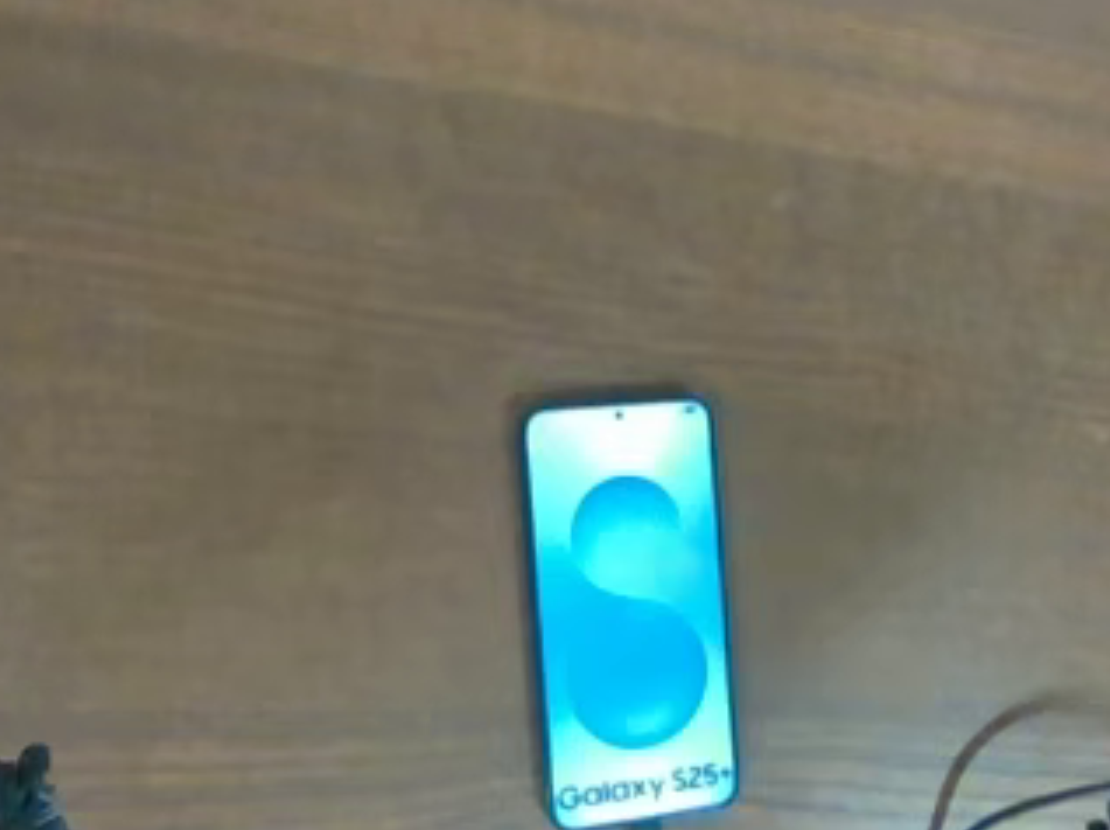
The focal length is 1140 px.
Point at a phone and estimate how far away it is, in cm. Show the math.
Pixel: (618, 457)
Edge pixels: (615, 404), (644, 817)
Apparent span = sqrt((644 - 615)^2 + (817 - 404)^2) = 414 px
Real span ≈ 15.6 cm
Distance = focal length * real span / apparent span = 1140 * 15.6 / 414 = 43.0 cm
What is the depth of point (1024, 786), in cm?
48.9
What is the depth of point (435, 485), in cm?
41.9
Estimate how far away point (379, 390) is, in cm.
41.4
